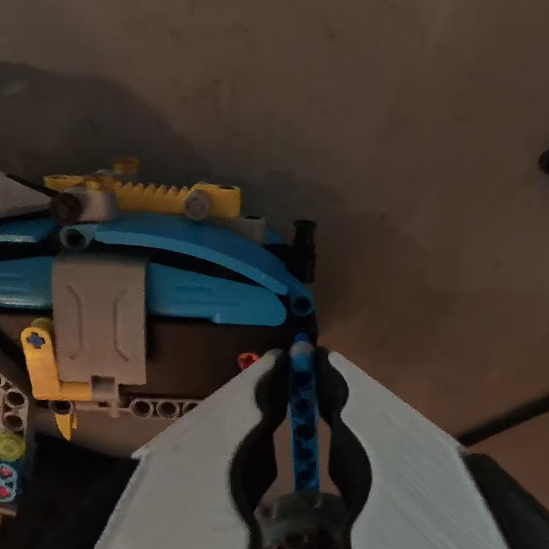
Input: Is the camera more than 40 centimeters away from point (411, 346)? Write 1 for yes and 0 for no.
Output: 0
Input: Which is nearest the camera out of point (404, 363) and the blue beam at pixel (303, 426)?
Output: the blue beam at pixel (303, 426)
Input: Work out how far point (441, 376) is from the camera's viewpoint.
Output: approx. 20.9 centimeters
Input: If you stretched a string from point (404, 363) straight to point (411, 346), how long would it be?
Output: approx. 0.8 centimeters
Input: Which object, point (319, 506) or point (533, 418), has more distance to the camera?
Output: point (533, 418)
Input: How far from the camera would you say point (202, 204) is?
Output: approx. 16.1 centimeters
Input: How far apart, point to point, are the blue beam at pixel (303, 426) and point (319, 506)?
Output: approx. 2.4 centimeters
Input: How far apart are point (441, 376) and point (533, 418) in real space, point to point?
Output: approx. 4.2 centimeters
